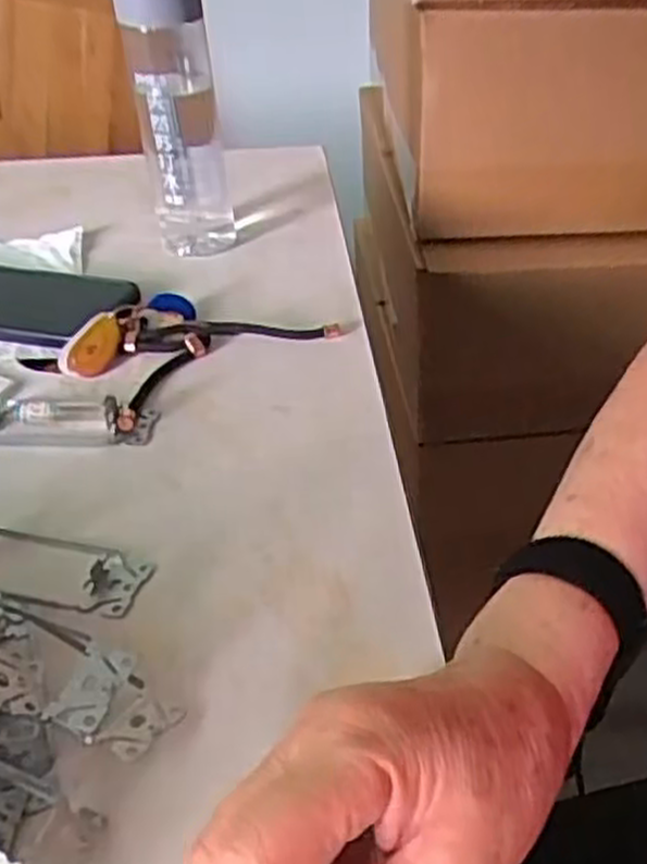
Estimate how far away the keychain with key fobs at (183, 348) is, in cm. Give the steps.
Edge pixels: (18, 419), (346, 330)
Real size ≈ 21.6 cm
Size in the image = √((346 − 18)² + (419 − 330)²) = 340 px
Focal length ≈ 870 px
Distance = focal length × real size ÷ size in the image = 870 × 21.6 ÷ 340 = 55.3 cm
